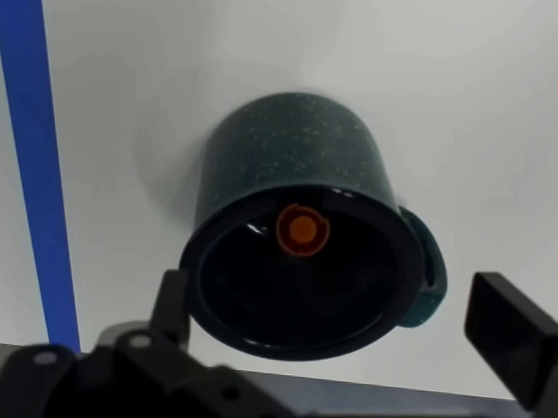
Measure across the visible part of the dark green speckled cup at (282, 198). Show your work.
Real size ≈ 12.6 cm
Edges: (246, 105), (342, 353)
Size in the image = √((342 - 246)² + (353 - 105)²) = 266 px
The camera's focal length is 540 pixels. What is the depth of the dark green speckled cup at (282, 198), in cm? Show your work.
Distance = focal length × real size / size in the image = 540 × 12.6 / 266 = 25.6 cm
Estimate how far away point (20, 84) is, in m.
0.269
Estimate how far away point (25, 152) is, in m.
0.294
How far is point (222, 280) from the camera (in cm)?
24.9
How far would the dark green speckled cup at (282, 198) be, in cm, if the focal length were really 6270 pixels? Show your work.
Distance = focal length × real size / size in the image = 6270 × 12.6 / 266 = 297.0 cm
